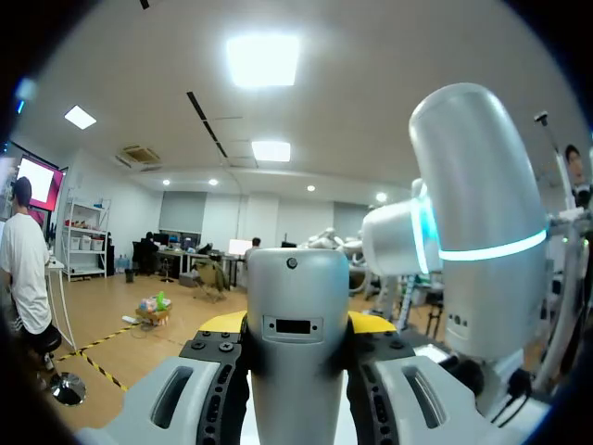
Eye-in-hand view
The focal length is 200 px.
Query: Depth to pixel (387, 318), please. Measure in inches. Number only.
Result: 75.0
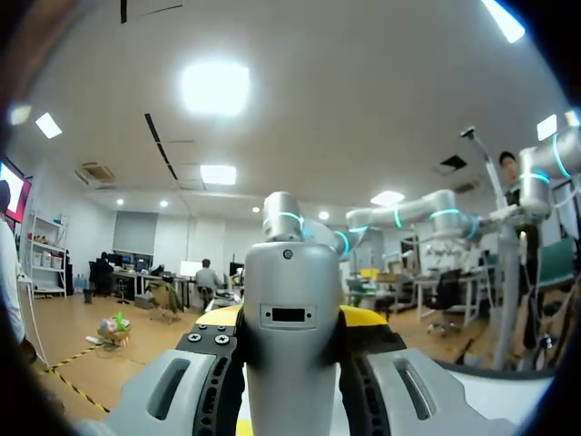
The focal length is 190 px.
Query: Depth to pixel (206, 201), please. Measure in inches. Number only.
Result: 155.0
